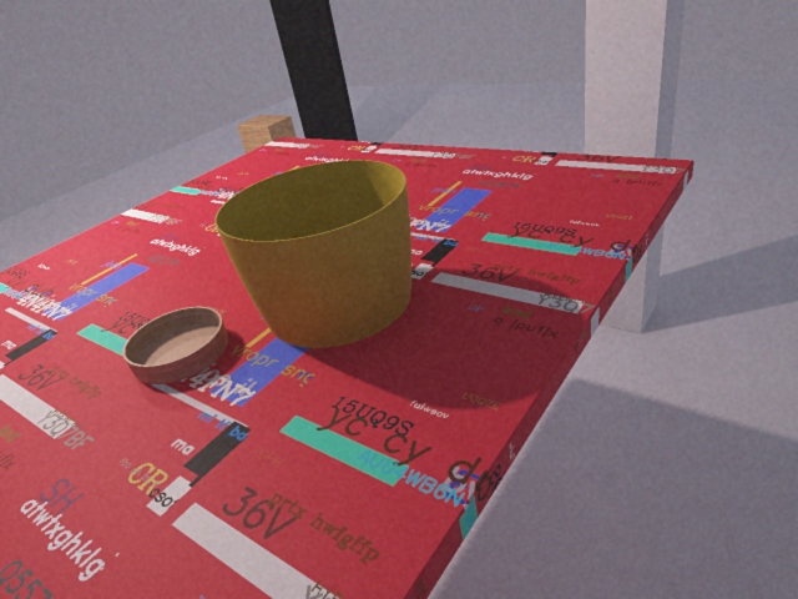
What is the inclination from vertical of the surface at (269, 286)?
Approximately 6 degrees
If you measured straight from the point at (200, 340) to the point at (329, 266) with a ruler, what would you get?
Approximately 21.9 cm
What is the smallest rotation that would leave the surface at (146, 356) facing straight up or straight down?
Approximately 1 degree
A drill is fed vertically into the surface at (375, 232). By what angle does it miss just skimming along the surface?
Approximately 3 degrees
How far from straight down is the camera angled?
Approximately 58 degrees
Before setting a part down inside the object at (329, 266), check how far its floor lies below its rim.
Approximately 13.8 cm
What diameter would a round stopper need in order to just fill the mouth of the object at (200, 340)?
Approximately 10.7 cm
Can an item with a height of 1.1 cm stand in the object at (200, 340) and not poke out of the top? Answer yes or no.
Yes
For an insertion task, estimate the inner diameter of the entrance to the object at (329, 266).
Approximately 20.7 cm
